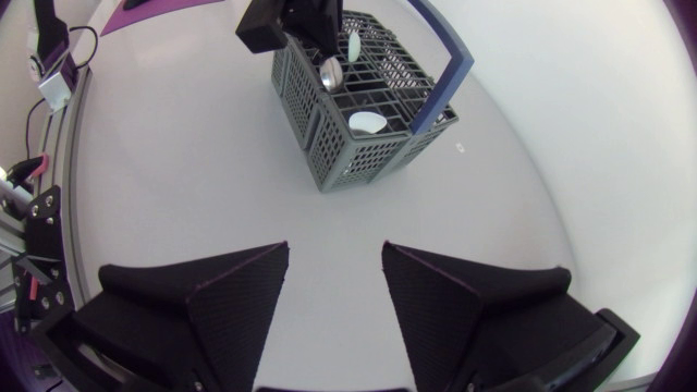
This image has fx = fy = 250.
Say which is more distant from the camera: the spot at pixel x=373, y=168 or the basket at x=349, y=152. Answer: the spot at pixel x=373, y=168
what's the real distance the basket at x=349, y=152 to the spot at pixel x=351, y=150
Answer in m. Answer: 0.004 m
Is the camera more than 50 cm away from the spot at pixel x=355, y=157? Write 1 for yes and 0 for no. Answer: 0
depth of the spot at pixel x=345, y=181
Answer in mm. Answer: 282 mm
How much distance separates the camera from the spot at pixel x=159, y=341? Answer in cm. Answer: 3.7 cm
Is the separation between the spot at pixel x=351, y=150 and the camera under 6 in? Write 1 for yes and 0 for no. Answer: 0
